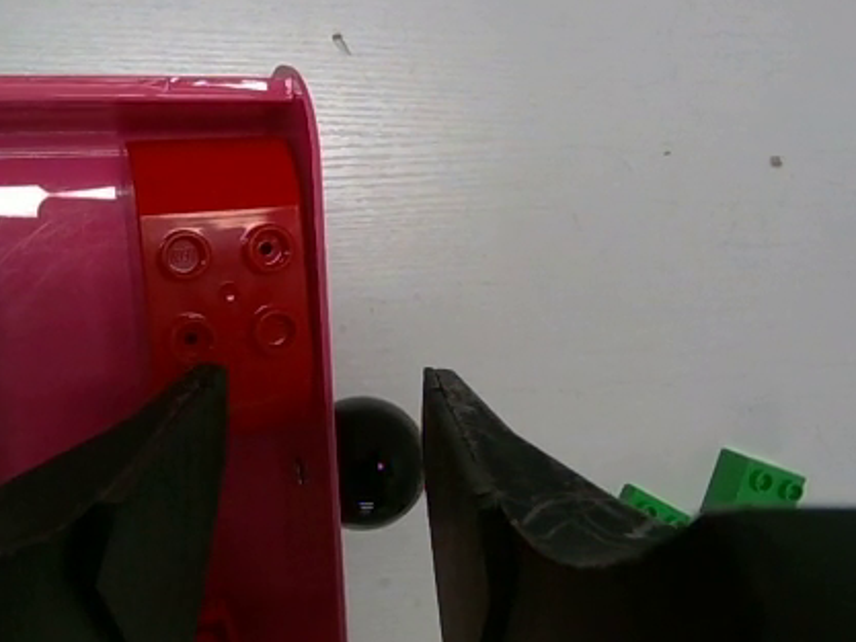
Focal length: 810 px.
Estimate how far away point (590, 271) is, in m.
0.350
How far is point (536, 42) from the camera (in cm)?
33.8
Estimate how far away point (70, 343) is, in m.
0.153
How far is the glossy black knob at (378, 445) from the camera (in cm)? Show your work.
Physical span ~ 2.8 cm
Edges: (376, 399), (383, 526)
Apparent span = sqrt((383 - 376)**2 + (526 - 399)**2) = 127 px
Distance = focal length * physical span / apparent span = 810 * 2.8 / 127 = 17.9 cm
